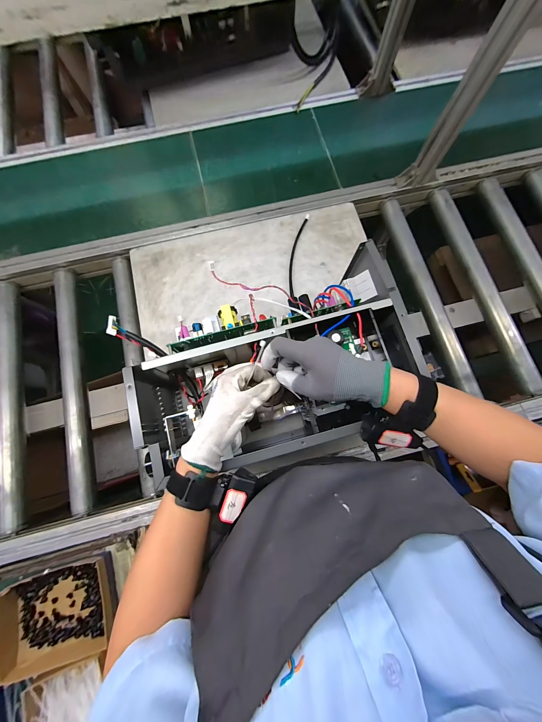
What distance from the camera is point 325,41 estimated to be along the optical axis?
80.9 cm

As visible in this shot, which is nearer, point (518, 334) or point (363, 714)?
point (363, 714)

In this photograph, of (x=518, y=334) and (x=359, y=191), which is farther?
(x=359, y=191)

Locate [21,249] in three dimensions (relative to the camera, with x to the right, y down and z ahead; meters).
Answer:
(-0.620, -0.277, 0.637)

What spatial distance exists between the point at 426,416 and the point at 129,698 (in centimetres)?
34.9

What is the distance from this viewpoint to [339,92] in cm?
75.6

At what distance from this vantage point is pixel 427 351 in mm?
850

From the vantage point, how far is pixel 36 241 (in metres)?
0.65

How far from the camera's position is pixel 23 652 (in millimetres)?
430

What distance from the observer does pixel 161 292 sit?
0.62m

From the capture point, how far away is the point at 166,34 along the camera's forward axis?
2.392 feet

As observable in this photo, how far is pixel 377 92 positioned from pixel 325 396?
972 millimetres

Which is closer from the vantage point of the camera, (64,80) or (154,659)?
(154,659)

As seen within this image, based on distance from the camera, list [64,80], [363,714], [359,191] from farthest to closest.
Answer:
[64,80], [359,191], [363,714]

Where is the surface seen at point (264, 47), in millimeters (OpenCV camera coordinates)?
(-20, -983, 804)

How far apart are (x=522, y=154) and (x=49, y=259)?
1300 mm

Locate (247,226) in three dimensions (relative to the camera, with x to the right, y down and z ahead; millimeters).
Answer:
(-61, -351, 668)

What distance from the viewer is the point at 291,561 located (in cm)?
19.3

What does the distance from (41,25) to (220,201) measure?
15.09 inches

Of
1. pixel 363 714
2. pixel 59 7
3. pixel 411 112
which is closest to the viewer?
pixel 363 714

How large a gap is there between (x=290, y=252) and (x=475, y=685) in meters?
0.68

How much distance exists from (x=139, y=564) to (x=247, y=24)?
1.33 metres

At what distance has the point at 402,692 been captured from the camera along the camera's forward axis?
13.1cm
